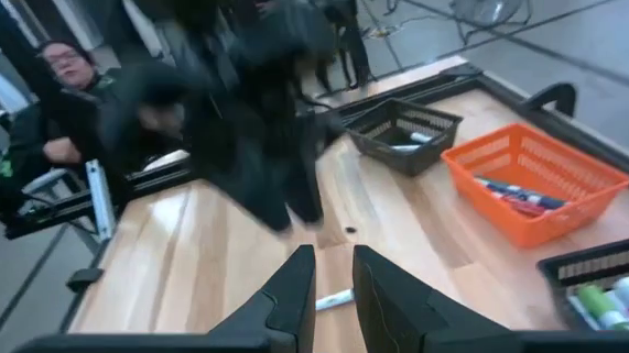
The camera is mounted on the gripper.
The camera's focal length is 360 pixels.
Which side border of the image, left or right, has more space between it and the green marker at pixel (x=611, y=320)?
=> left
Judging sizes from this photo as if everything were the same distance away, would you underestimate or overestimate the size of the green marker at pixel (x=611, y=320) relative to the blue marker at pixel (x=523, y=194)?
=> overestimate
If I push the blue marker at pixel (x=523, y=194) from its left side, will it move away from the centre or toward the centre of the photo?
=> away from the centre
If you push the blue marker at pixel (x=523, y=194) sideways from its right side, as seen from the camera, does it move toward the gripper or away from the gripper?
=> toward the gripper
